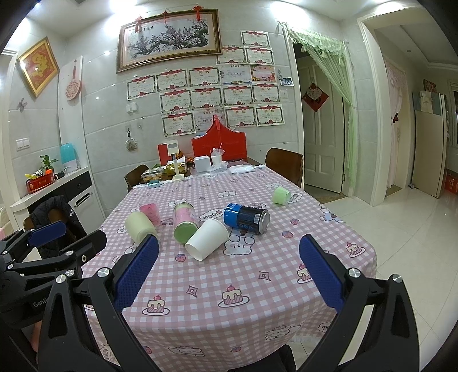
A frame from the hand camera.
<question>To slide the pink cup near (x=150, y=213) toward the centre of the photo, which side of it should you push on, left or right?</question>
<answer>left</answer>
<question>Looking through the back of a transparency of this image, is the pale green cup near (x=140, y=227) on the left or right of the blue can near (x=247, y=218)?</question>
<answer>right</answer>
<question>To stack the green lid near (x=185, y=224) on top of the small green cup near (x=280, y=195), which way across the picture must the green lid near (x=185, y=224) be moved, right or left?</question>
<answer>right</answer>
